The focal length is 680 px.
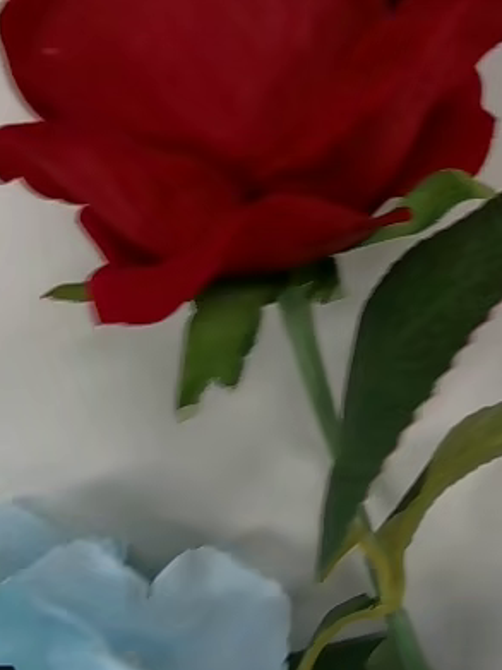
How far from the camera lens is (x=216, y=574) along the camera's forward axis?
0.527 ft

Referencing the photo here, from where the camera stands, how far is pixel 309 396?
16.1cm

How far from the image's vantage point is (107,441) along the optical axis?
0.584 feet

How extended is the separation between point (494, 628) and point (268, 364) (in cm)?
8.9

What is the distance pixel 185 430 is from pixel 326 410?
37mm

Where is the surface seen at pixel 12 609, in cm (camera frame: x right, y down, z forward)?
(-5.3, 6.2, 15.3)

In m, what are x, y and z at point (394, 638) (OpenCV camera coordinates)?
(0.037, 0.079, 0.171)

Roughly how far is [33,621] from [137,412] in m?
0.053

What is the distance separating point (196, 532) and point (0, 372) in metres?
0.066

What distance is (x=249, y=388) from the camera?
6.45 inches

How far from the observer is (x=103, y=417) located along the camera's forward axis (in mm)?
176

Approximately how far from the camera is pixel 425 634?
0.171 m

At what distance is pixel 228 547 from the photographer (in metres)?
0.178

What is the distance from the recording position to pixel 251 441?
0.168 meters

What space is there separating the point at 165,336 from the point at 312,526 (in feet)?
0.200

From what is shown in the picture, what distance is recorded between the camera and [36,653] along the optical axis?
14.9 cm

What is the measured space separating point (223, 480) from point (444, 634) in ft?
0.231

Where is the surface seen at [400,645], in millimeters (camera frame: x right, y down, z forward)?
(39, 81, 171)
